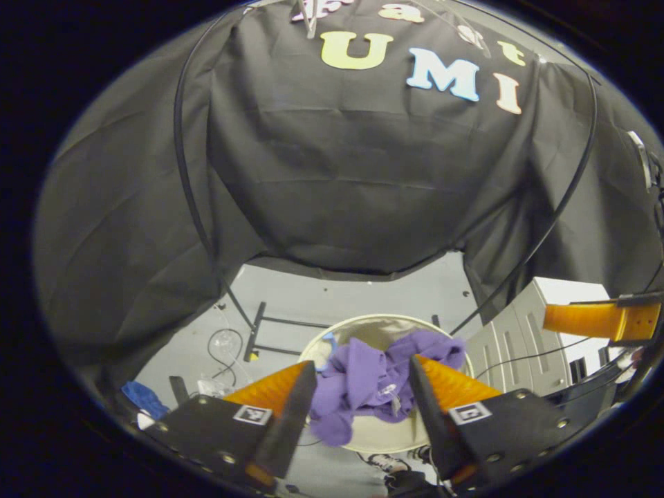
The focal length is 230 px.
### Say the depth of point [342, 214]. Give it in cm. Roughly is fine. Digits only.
107

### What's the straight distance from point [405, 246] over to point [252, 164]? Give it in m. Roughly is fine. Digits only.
0.94

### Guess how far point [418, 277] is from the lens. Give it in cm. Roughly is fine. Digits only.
138

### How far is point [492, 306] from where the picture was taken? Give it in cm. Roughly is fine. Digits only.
109

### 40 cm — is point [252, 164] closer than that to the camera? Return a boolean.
false

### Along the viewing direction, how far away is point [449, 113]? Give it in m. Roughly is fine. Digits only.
0.67

